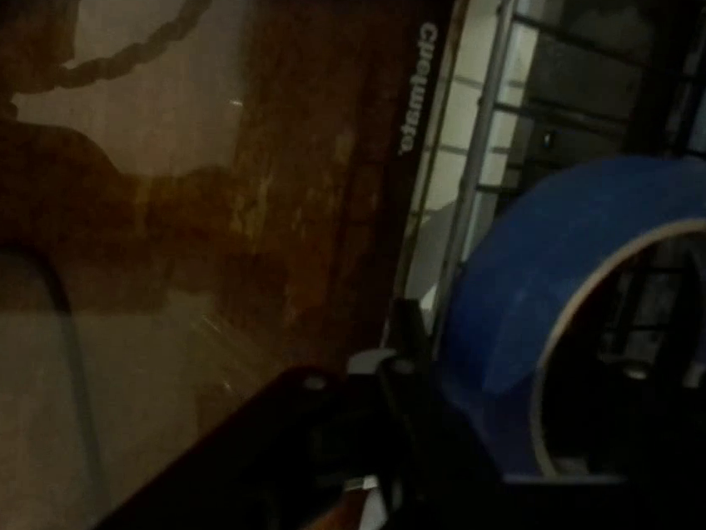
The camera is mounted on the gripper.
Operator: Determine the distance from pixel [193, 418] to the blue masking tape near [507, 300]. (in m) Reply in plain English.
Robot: Roughly 0.121 meters in a straight line.
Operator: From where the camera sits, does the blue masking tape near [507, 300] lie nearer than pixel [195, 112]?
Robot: Yes.
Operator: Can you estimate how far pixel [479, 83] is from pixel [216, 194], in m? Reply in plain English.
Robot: 0.084 meters
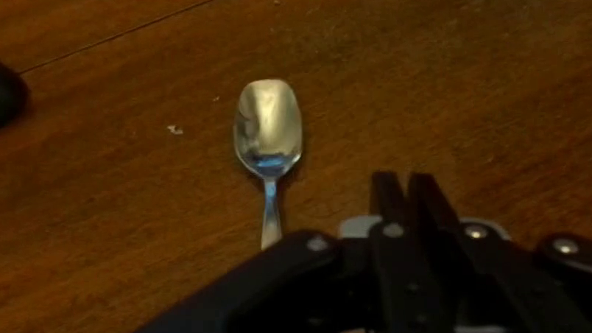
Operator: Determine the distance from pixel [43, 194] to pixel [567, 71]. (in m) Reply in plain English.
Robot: Roughly 0.314 meters in a straight line.
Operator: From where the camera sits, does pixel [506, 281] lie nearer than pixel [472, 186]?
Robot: Yes.
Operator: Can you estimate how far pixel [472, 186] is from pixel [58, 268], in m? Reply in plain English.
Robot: 0.226 meters
